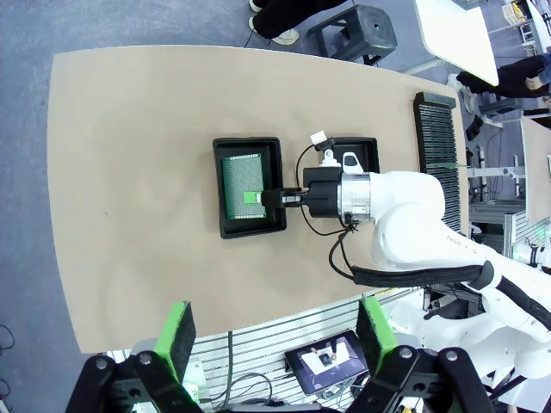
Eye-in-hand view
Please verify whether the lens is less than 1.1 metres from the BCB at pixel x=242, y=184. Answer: yes
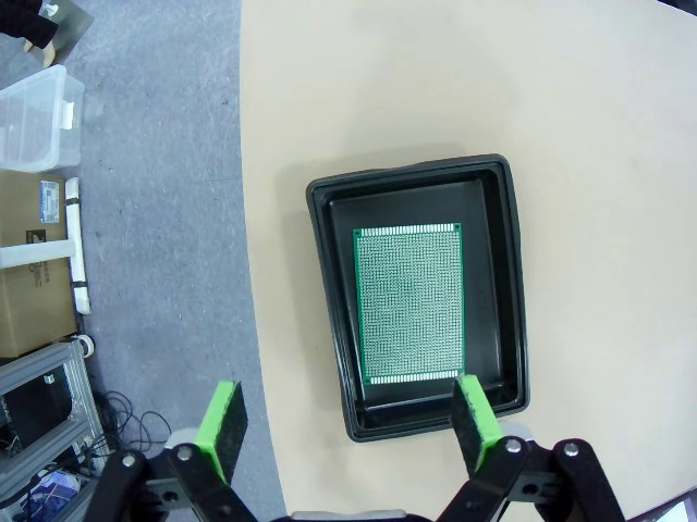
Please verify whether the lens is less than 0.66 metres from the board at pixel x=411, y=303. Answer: yes
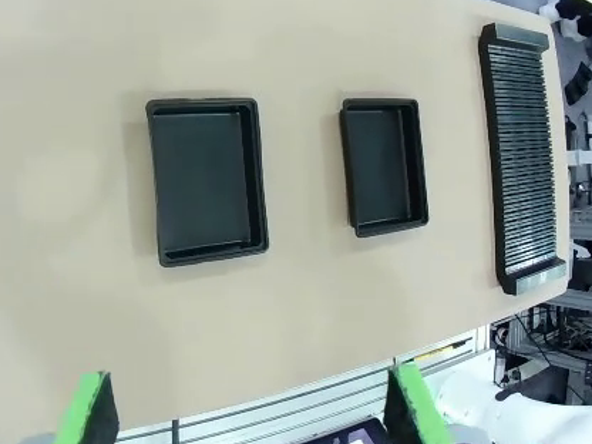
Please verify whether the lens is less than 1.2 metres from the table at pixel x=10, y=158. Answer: yes
